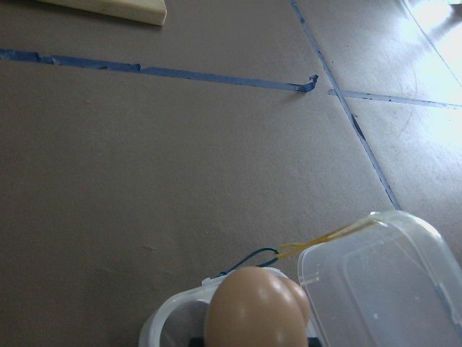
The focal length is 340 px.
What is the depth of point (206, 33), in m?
0.38
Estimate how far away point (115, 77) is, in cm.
28.7
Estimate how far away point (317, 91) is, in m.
0.43
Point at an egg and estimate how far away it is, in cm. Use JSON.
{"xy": [258, 309], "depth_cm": 13.4}
